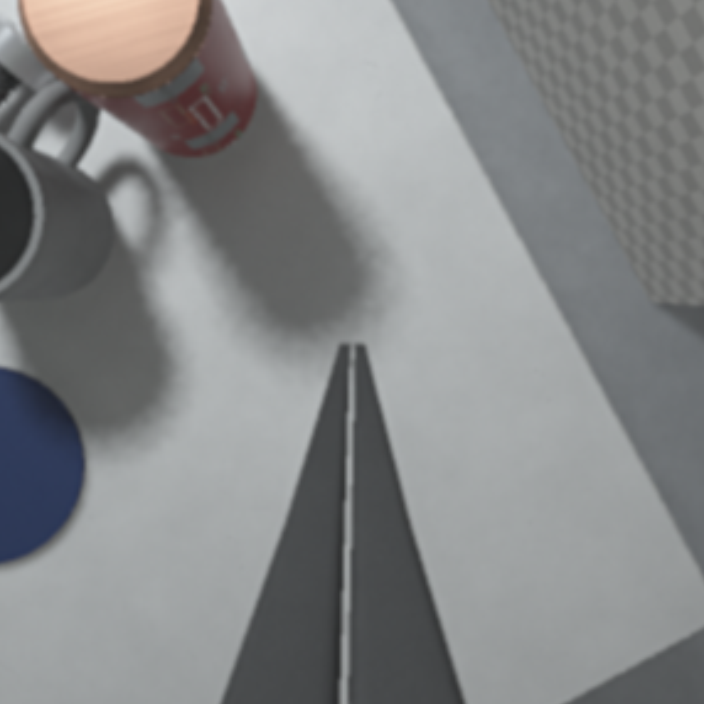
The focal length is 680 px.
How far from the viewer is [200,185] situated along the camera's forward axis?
1.123ft

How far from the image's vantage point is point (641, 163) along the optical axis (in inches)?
33.65

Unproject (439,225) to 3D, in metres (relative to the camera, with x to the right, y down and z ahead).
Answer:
(0.045, -0.066, 0.345)

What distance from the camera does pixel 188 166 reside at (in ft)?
1.119

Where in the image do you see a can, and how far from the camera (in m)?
[139,28], 0.217 m

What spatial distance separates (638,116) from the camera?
31.39 inches

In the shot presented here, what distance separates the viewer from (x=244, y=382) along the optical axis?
1.160ft

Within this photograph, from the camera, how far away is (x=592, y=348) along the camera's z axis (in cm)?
107.9

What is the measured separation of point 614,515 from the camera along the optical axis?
0.362 metres

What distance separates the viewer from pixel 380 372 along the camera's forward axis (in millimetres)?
353
